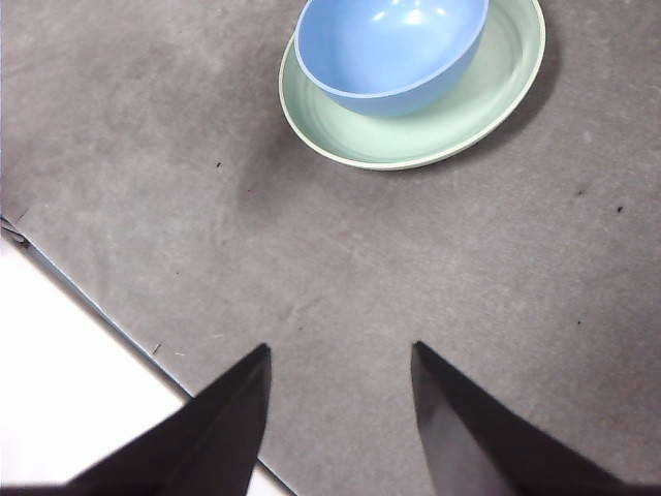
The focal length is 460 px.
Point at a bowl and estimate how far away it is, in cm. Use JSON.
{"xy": [387, 52], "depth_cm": 37.5}
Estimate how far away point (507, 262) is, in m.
0.295
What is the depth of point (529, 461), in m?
0.071
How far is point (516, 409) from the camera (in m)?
0.264
